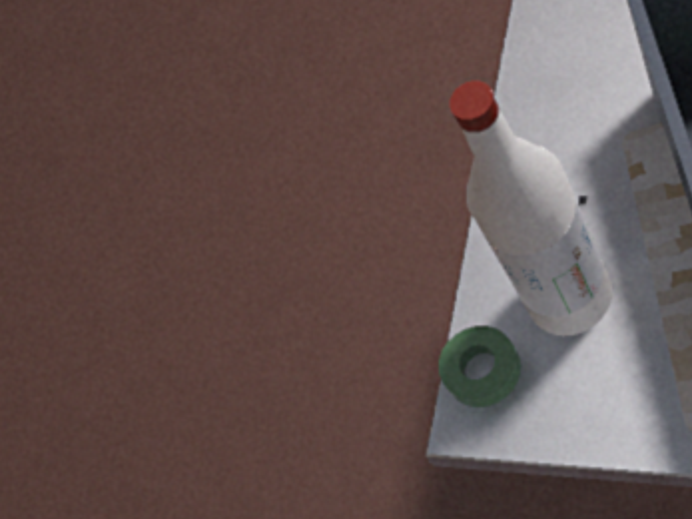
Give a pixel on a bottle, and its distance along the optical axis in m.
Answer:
[531,218], 0.898 m

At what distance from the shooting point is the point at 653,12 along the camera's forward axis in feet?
3.387

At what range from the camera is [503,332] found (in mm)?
1082

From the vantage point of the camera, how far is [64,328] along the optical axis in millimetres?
2085

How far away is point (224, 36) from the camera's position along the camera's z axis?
225.7cm

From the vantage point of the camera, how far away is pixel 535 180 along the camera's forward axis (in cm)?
88.7

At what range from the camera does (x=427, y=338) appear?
71.62 inches
